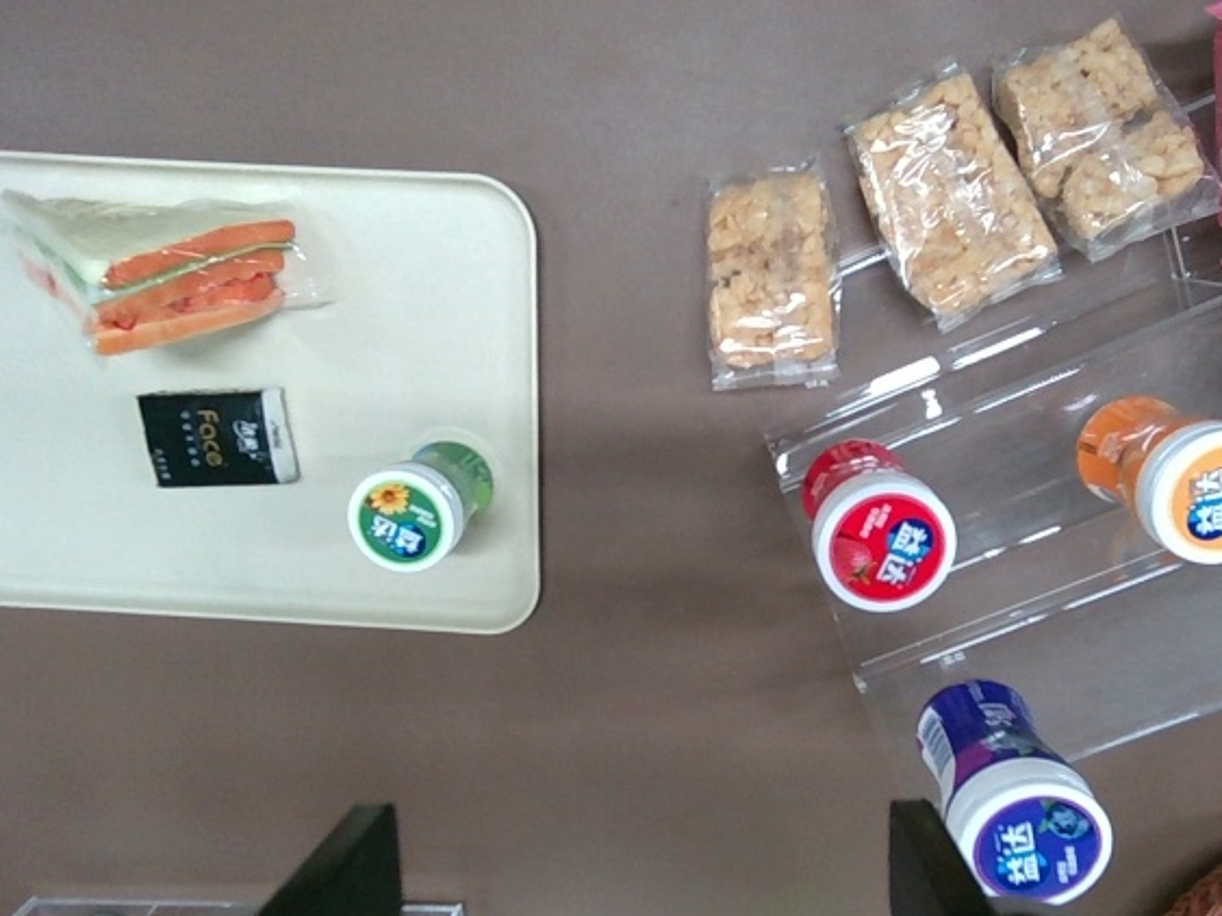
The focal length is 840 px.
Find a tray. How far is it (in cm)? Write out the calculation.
Location: (393, 283)
Edges: (259, 619), (281, 168)
Size in the image = √((281 - 259)² + (619 - 168)²) = 452 px
Physical size ≈ 26.9 cm
Depth = focal length · physical size / size in the image = 840 · 26.9 / 452 = 50.0 cm
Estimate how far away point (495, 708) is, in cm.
54.4
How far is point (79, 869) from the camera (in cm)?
59.2
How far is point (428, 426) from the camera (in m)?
0.49
